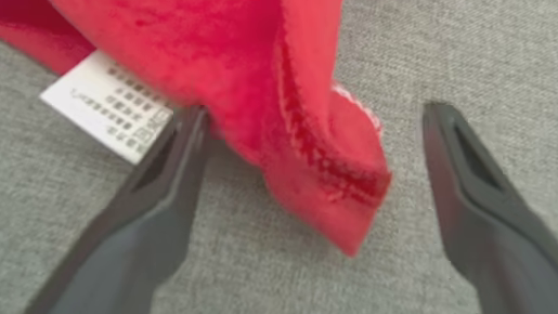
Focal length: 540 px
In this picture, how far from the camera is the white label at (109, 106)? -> 4.2 inches
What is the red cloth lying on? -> The red cloth is lying on a grey, woven-looking surface.
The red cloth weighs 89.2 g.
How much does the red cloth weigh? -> 89.2 g
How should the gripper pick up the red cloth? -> Close the fingers gently around a raised fold of the cloth and lift it slowly.
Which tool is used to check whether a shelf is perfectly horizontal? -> A spirit level
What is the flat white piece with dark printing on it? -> It is a label attached to or tucked beside the cloth.
